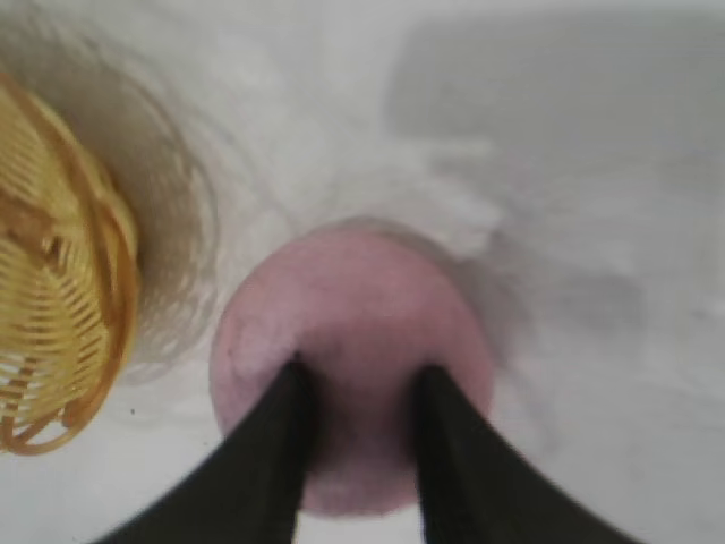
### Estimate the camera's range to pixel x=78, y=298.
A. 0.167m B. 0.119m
A. 0.167m

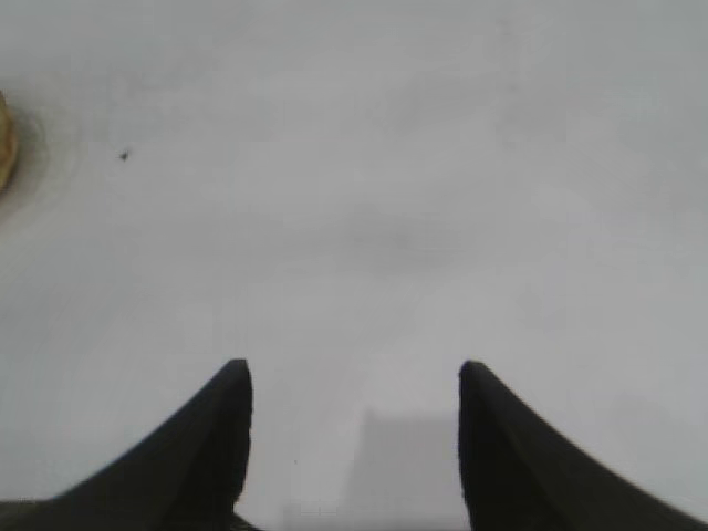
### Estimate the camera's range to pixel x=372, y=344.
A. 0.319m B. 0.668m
A. 0.319m

